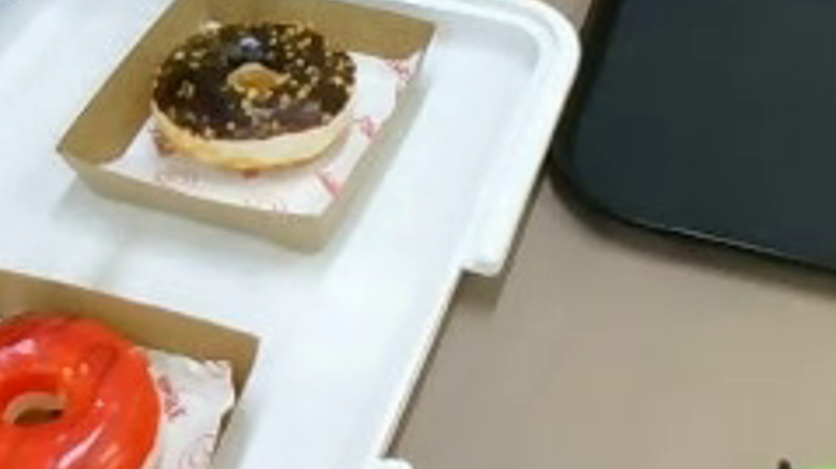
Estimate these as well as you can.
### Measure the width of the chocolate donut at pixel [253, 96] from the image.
91 millimeters

